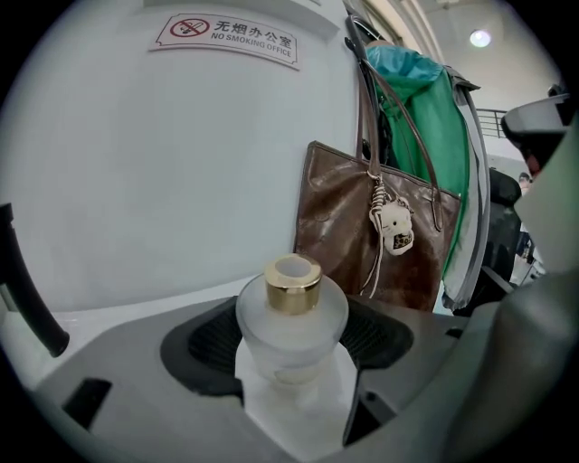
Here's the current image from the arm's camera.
the surface at (334, 137) distance from the surface at (408, 239): 21.5 cm
the surface at (298, 145) camera distance: 19.9 cm
closest to lens, the surface at (177, 263) or the surface at (334, 137): The surface at (177, 263)
d(the surface at (177, 263), the surface at (249, 130)): 20.9 cm
the surface at (408, 239) range from camera: 15.2 cm
nearer item, the surface at (249, 130) vs the surface at (341, 124): The surface at (249, 130)
the surface at (384, 240) depth from viewpoint: 16.2 cm
